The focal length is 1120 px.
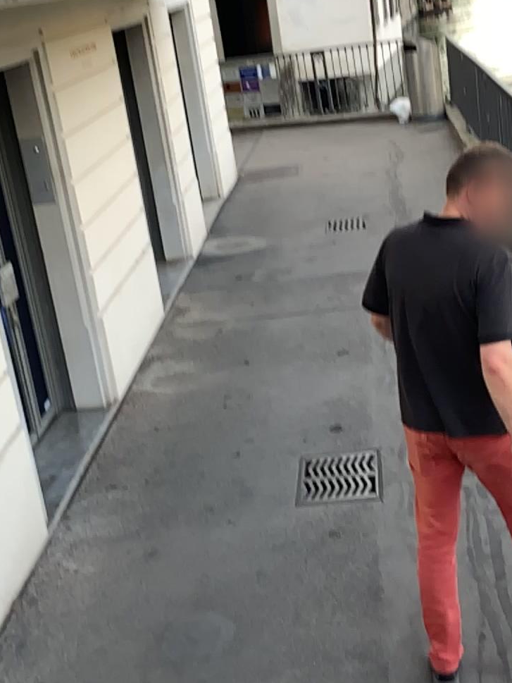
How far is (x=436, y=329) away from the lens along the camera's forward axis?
3397mm

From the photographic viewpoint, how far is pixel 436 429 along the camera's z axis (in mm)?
3542

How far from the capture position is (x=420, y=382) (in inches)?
139

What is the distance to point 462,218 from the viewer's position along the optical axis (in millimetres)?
3398

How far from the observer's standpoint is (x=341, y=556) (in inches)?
191

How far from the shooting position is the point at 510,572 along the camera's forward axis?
4.24m

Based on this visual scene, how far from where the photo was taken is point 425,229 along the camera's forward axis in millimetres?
3440
